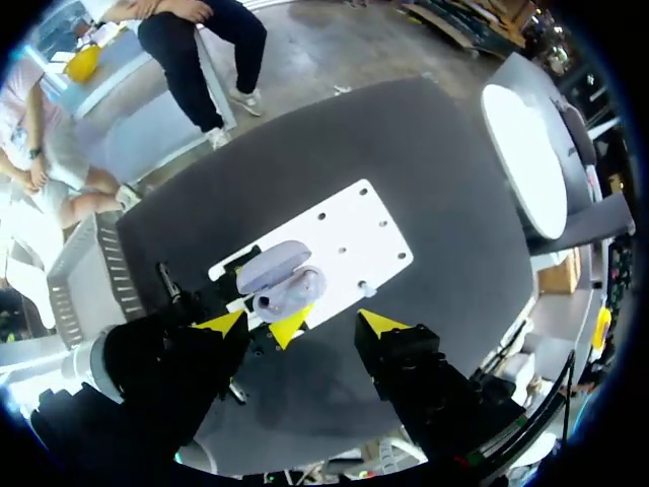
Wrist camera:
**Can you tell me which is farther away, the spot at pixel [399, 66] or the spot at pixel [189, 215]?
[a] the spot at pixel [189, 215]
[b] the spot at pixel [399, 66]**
[b]

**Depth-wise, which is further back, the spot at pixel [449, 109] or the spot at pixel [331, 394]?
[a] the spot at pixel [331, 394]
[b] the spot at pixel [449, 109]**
[b]

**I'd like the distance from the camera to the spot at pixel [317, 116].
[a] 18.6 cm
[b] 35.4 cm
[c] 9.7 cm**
[b]

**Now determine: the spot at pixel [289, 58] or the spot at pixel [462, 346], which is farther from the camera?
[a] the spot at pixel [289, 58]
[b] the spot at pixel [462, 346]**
[a]

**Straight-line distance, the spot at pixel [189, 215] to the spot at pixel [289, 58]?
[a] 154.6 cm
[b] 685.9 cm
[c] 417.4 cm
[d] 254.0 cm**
[a]

